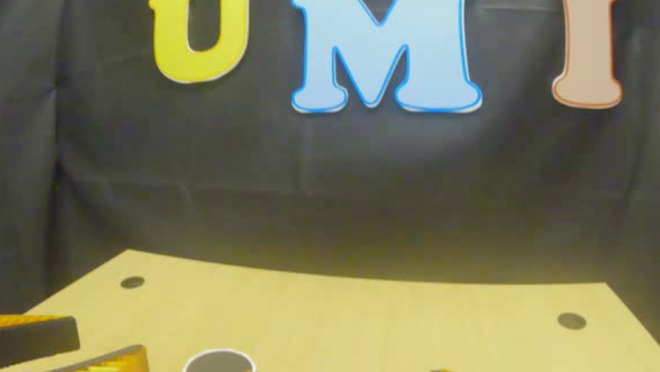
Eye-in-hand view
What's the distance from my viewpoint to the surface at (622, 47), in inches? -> 18.3
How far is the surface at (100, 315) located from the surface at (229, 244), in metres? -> 0.353
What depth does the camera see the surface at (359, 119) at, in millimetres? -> 657
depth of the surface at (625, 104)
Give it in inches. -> 19.3
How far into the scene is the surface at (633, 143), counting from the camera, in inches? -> 19.6
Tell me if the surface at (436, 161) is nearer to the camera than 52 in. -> Yes
